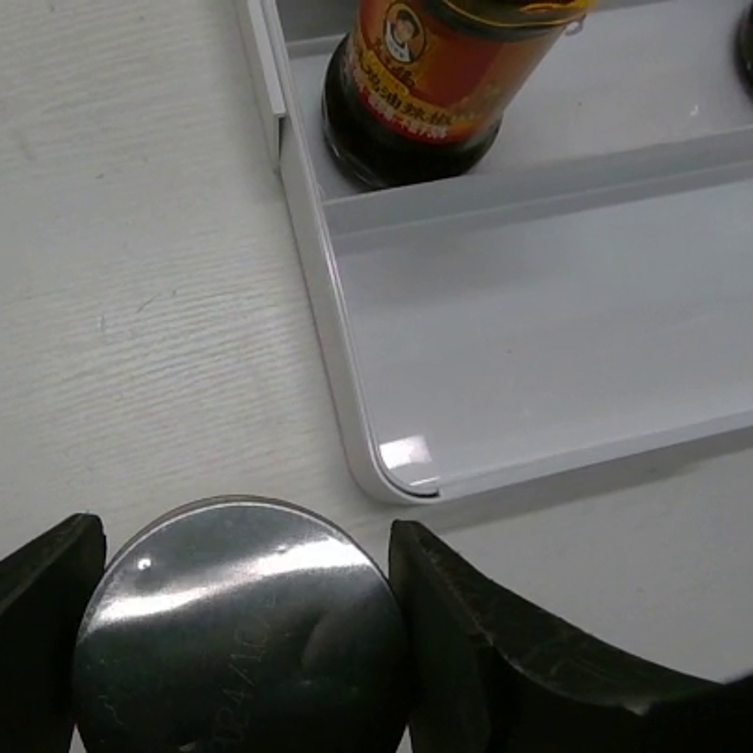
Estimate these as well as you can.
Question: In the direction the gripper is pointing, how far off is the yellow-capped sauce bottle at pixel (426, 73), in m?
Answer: 0.135 m

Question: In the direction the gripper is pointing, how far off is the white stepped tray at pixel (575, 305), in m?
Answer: 0.143 m

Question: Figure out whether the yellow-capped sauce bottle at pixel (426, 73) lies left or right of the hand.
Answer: right

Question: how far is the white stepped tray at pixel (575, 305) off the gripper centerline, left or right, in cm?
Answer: 12.3 cm to the right

